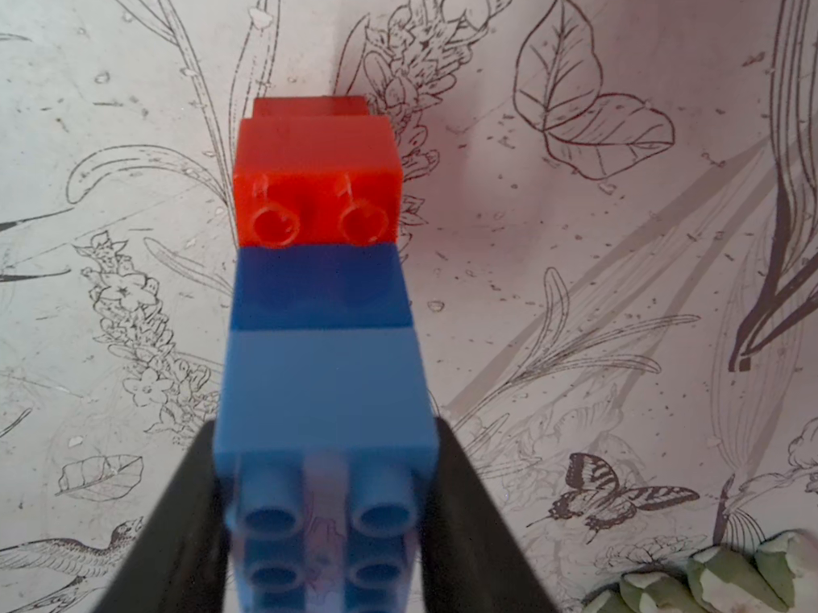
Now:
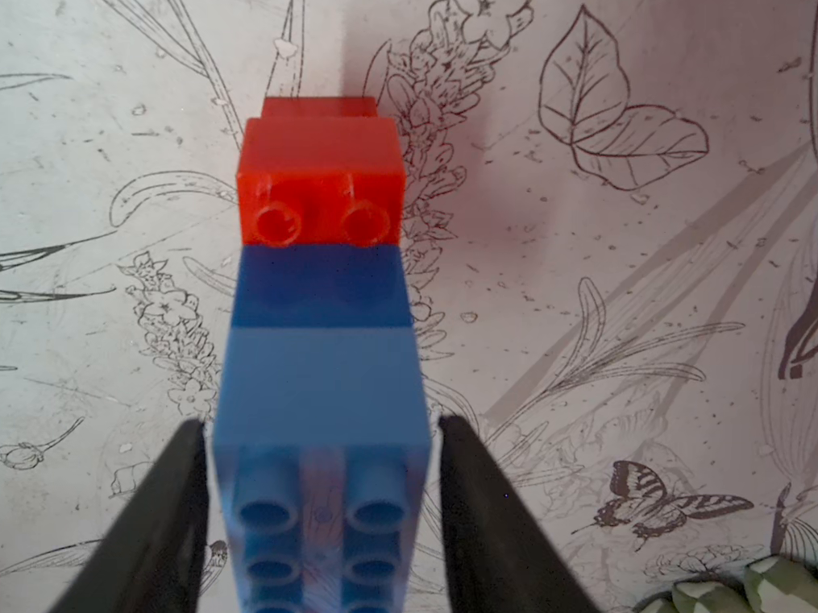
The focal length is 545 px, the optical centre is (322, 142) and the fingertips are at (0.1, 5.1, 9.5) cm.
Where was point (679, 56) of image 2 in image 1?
[651, 46]
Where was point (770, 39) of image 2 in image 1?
[736, 32]
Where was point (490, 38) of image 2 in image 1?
[469, 18]
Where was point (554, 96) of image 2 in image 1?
[529, 80]
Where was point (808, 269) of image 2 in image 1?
[761, 263]
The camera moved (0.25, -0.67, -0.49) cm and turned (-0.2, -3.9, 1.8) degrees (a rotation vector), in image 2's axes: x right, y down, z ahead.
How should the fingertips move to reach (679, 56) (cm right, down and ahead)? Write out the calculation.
Same point in image 1: (651, 46)
Lens distortion: small
With the camera's turn undone = (651, 46) rotated by (0.2, 3.9, -1.8) degrees = (701, 28)
Parallax in y = 28 − 56 = -28 px
Pixels from centre = 28 − 142 = -114 px
Depth = (focal length × move down − pixels from centre × move ahead) / parallax = (545 × (-0.67) − (-114) × (-0.49)) / (-28) = (-365.15 − 55.86) / (-28) = -421.01 / (-28) = 15.0 cm
Right of the camera ≈ 9.9 cm
Down from the camera ≈ -2.2 cm
Offset = (right, down, depth) − fingertips = (9.9, -2.2, 15.0) − (0.1, 5.1, 9.5) = (9.8, -7.3, 5.5) cm
Would closing now pinch that exact spot? no
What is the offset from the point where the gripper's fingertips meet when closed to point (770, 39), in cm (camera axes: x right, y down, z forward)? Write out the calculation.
Same point in image 1: (736, 32)
Lens distortion: small
With the camera's turn undone = (736, 32) rotated by (0.2, 3.9, -1.8) degrees = (794, 9)
Parallax in y = 9 − 39 = -30 px
Pixels from centre = 9 − 142 = -133 px
Depth = (focal length × move down − pixels from centre × move ahead) / parallax = (545 × (-0.67) − (-133) × (-0.49)) / (-30) = (-365.15 − 65.17) / (-30) = -430.32 / (-30) = 14.3 cm
Right of the camera ≈ 11.8 cm
Down from the camera ≈ -2.5 cm
Offset = (right, down, depth) − fingertips = (11.8, -2.5, 14.3) − (0.1, 5.1, 9.5) = (11.7, -7.6, 4.8) cm
Would closing now pinch that exact spot? no
